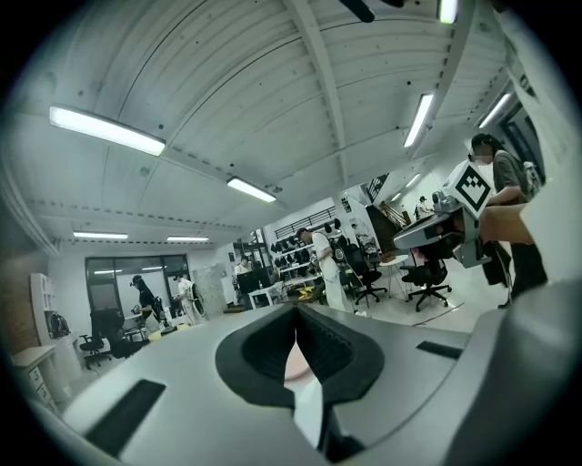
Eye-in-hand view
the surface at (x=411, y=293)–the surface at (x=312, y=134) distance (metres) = 3.0
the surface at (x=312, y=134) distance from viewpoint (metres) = 1.9
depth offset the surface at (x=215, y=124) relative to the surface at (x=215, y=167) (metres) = -0.7
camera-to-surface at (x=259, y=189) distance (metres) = 2.4
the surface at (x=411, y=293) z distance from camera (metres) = 1.7
